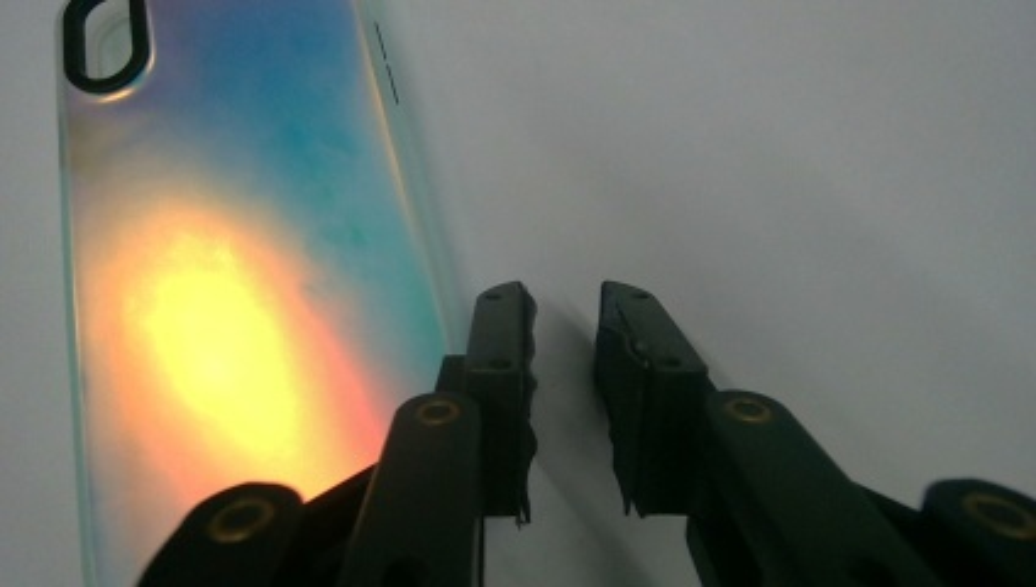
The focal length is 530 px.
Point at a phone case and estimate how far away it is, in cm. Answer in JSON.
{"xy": [260, 282], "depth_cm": 10.2}
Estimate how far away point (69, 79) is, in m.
0.14
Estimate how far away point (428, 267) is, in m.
0.10
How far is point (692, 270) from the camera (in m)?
0.12
